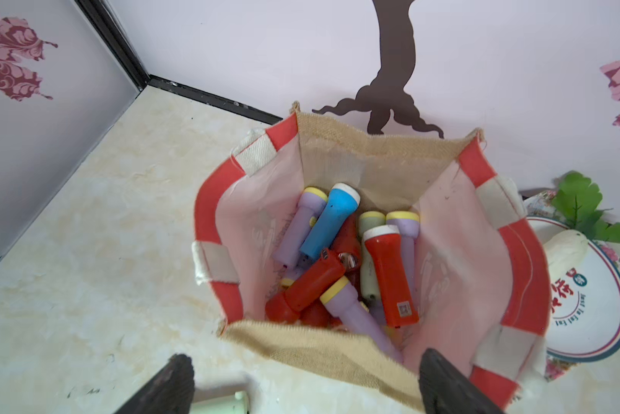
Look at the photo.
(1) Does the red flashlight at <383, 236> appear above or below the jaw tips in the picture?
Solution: Above.
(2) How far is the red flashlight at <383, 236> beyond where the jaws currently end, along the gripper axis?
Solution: About 9.4 inches.
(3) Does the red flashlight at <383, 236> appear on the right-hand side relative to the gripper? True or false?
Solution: True
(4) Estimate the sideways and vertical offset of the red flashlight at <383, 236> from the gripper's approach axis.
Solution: Right: 4.0 inches and down: 3.3 inches.
